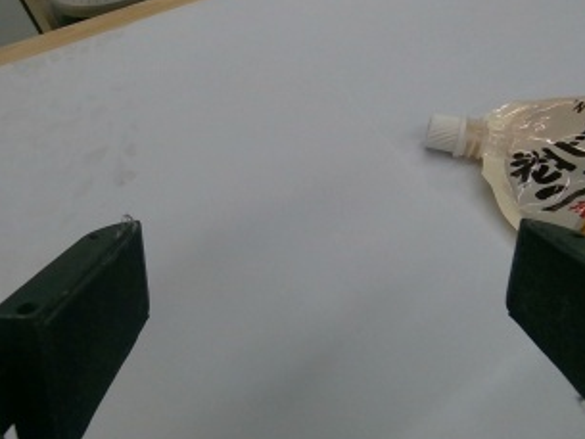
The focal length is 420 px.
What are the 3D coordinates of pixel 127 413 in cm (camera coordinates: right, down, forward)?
(-6.0, 7.0, 14.9)

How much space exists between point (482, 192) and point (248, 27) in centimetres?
22.0

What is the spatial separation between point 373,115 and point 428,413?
159 mm

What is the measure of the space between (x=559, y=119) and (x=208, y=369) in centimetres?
20.1

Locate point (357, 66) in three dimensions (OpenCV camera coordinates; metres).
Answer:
(0.043, -0.101, 0.273)

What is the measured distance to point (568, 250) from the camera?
7.9cm

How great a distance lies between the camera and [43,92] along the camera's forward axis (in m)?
0.289

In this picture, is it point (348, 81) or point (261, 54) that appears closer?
point (348, 81)

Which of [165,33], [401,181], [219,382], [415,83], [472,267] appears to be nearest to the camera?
[219,382]

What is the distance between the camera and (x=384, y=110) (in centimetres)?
24.2

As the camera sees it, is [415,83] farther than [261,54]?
No

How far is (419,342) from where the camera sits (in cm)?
15.6

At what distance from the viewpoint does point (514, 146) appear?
20.1cm

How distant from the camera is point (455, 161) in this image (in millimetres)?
212

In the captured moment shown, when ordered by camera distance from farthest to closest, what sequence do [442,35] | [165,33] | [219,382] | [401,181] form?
[165,33] → [442,35] → [401,181] → [219,382]

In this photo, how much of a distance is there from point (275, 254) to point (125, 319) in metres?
0.107

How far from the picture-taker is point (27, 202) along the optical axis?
0.221m

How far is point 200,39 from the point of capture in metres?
0.315

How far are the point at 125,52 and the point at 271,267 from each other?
0.231m

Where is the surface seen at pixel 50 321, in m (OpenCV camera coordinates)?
(-0.036, 0.015, 0.060)

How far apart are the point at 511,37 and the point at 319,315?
0.776 ft

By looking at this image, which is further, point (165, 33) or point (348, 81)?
point (165, 33)

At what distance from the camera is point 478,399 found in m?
0.142
